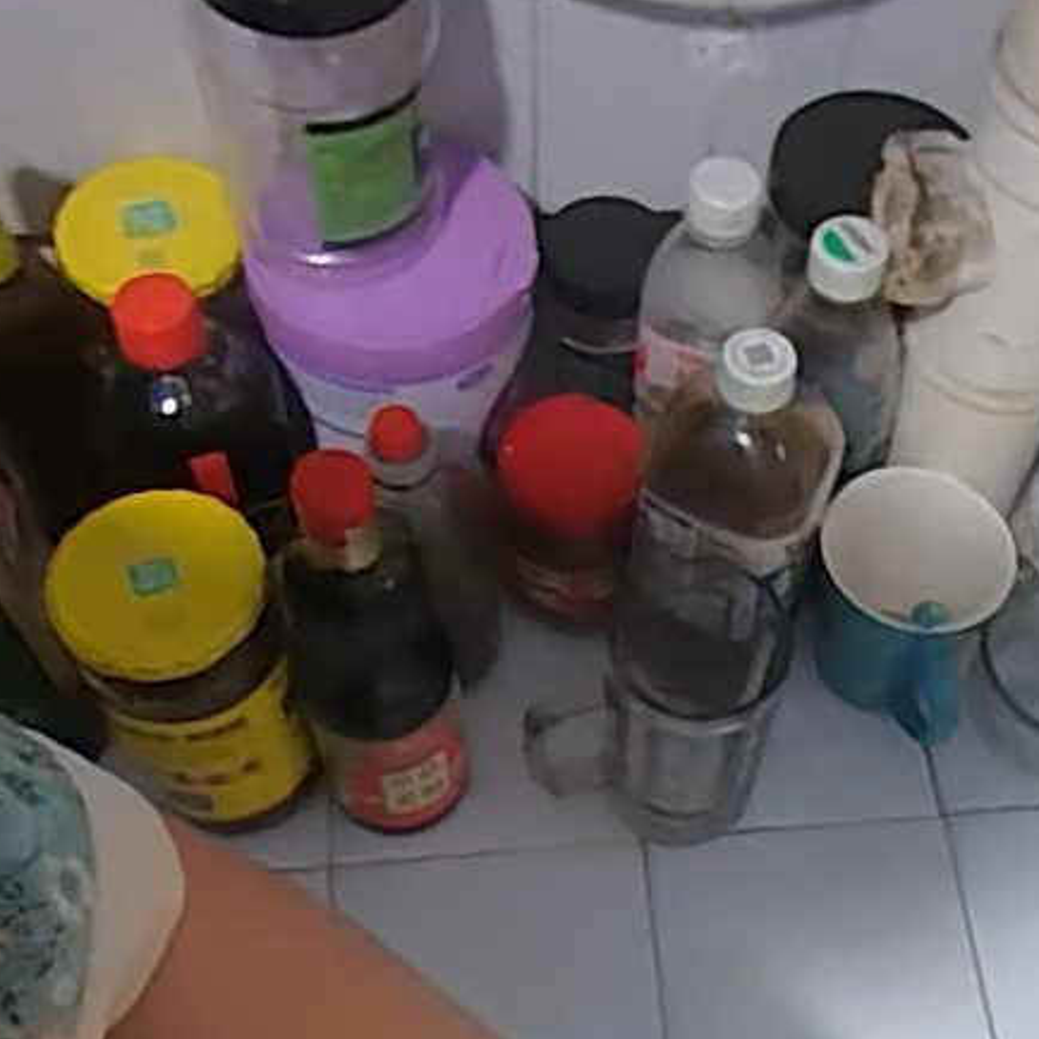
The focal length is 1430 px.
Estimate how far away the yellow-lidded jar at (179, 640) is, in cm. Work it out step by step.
Edges: (135, 493), (219, 832)
True span ≈ 14.9 cm
Apparent span = √((219 − 135)² + (832 − 493)²) = 349 px
Distance from the camera = focal length × true span ÷ apparent span = 1430 × 14.9 ÷ 349 = 61.1 cm
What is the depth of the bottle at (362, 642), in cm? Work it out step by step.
Edges: (335, 449), (400, 835)
True span ≈ 16.2 cm
Apparent span = √((400 − 335)² + (835 − 449)²) = 391 px
Distance from the camera = focal length × true span ÷ apparent span = 1430 × 16.2 ÷ 391 = 59.2 cm
